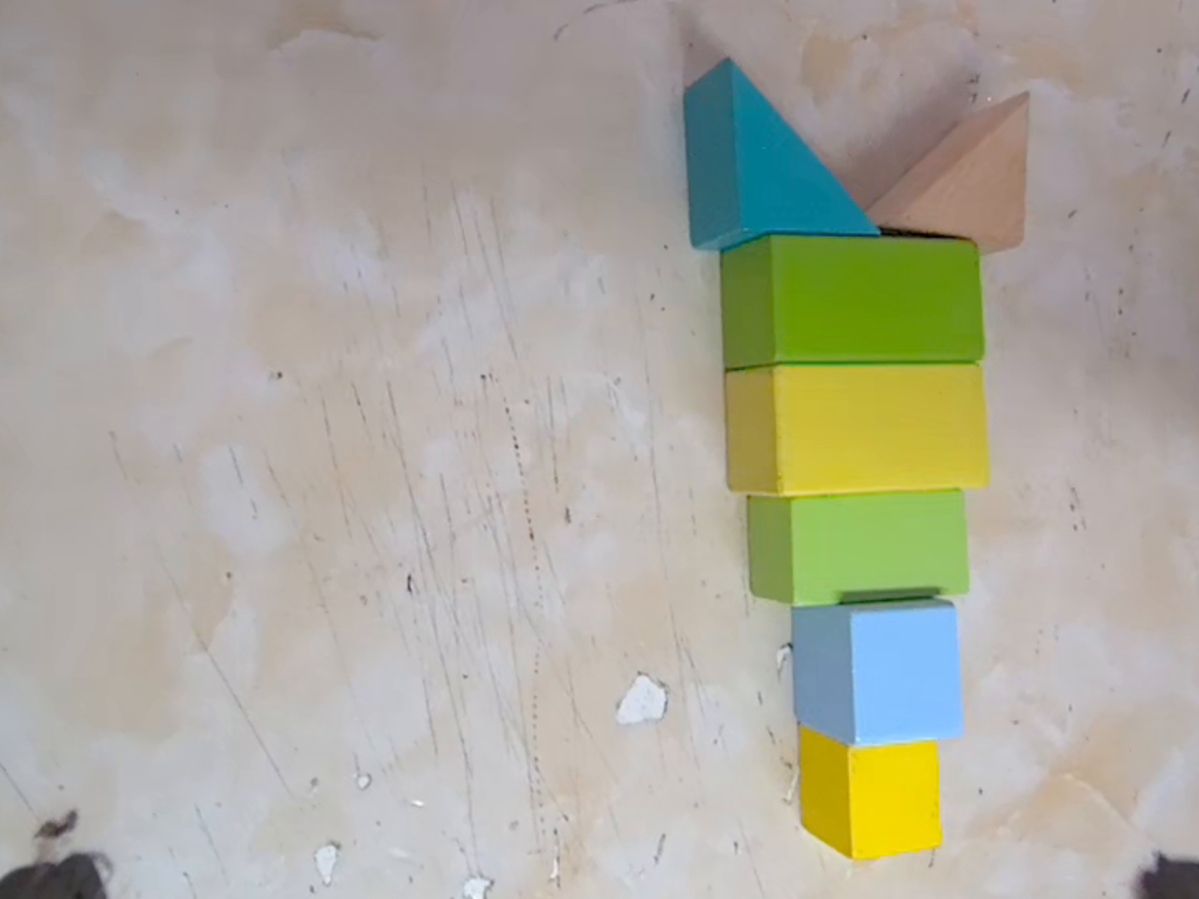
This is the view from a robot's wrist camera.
Operator: How long is the green block at pixel (819, 294)?
Robot: 6.7 cm
Operator: What's the depth of the green block at pixel (819, 294) in this frame?
Robot: 27.1 cm
